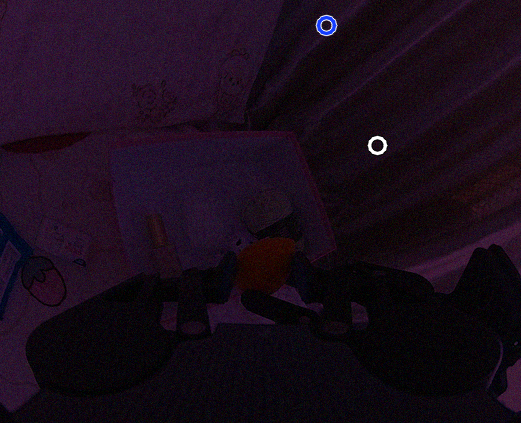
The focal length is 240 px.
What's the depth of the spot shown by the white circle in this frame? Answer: 55.5 cm
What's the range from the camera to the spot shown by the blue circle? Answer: 45.9 cm
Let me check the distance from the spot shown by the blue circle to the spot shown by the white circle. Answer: 32.8 cm
